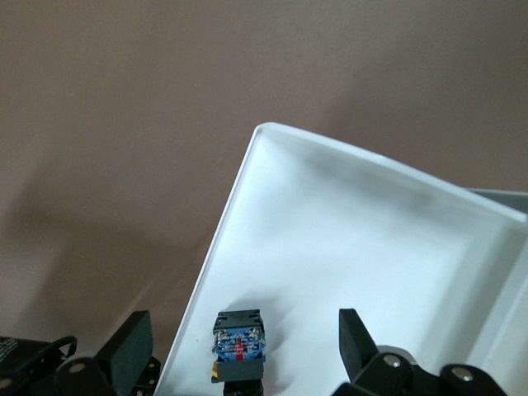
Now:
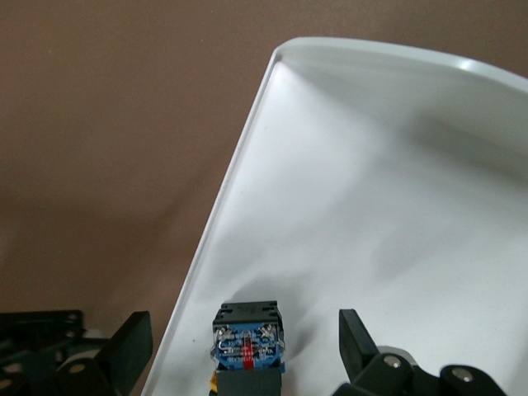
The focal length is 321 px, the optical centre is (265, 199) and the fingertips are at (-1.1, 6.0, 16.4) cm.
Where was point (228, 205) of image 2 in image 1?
[223, 239]
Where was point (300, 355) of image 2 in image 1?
[279, 349]
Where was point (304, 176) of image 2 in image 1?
[277, 217]
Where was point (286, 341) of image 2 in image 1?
[267, 340]
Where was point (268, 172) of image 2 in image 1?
[251, 215]
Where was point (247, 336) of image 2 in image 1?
[239, 337]
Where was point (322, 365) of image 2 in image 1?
[296, 355]
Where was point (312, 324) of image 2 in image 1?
[288, 326]
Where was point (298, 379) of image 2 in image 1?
[278, 366]
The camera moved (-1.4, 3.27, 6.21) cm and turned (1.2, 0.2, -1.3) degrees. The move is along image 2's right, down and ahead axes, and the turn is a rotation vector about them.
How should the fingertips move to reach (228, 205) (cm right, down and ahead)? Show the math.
In image 1: (223, 239)
Lens distortion: small
With the camera's turn undone = (223, 239) rotated by (-1.2, -0.2, 1.3) degrees = (221, 245)
Parallax in y = 245 - 205 = 40 px
Pixels from centre = 245 - 199 = 46 px
Depth = (focal length * move down - pixels from centre * move ahead) / parallax = (321 * 3.27 - 46 * 6.21) / 40 = (1049.67 - 285.66) / 40 = 764.01 / 40 = 19.1 cm
Right of the camera = (x - centre x) * depth / focal length = (228 - 265) * 19.1 / 321 = -2.2 cm
Down from the camera = (y - centre y) * depth / focal length = (205 - 199) * 19.1 / 321 = 0.4 cm
From the fingertips = (right, down, depth) - fingertips = (-2.2, 0.4, 19.1) - (-1.1, 6.0, 16.4) = (-1.1, -5.6, 2.7) cm
Between the fingers? no
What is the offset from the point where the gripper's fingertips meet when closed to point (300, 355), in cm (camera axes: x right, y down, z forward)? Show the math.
In image 1: (279, 349)
Lens distortion: small
With the camera's turn undone = (279, 349) rotated by (-1.2, -0.2, 1.3) degrees = (274, 358)
Parallax in x = 274 - 300 = -26 px
Pixels from centre = 274 - 265 = 9 px
Depth = (focal length * move right - pixels from centre * move ahead) / parallax = (321 * (-1.4) - 9 * 6.21) / (-26) = (-449.4 - 55.89) / (-26) = -505.29 / (-26) = 19.4 cm
Right of the camera: about 2.1 cm
Down from the camera: about 9.6 cm
From the fingertips = (right, down, depth) - fingertips = (2.1, 9.6, 19.4) - (-1.1, 6.0, 16.4) = (3.2, 3.6, 3.0) cm
Between the fingers? no
